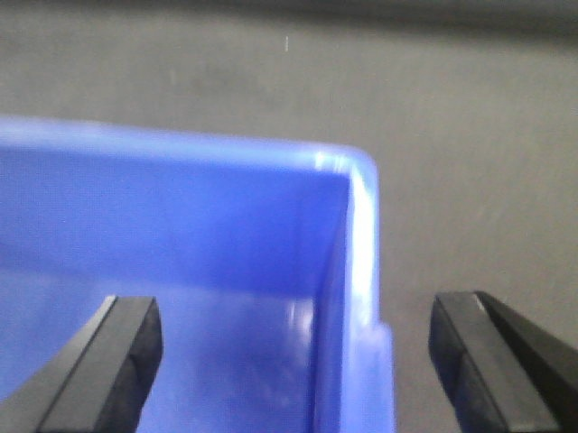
Q: Distance between the blue bin near x=180, y=216 and the surface at x=192, y=72 please
Report lengths in centimeters. Number only.
A: 37.1
Q: Distance between the surface at x=384, y=235 and the surface at x=212, y=165 please
Report lengths in centimeters. Number only.
A: 23.8
Q: Distance between the surface at x=292, y=59 and the surface at x=442, y=176 please
Report lengths in centimeters. Number only.
A: 29.5
Q: Distance between the surface at x=397, y=130 and the surface at x=275, y=374 please
Report lengths in centimeters. Number only.
A: 34.7
Q: How much farther than the blue bin near x=180, y=216 is the surface at x=397, y=130 from the camera? Report lengths in centimeters. Number only.
A: 23.0
Q: Are the camera and the surface at x=192, y=72 separated by more than 31 centimetres?
A: yes
Q: What's the depth of the surface at x=292, y=59 in this frame? Report lengths in centimeters. Number only.
A: 67.6
Q: Determine whether the surface at x=384, y=235 is located at a distance greater than 30 centimetres from the camera.
A: yes
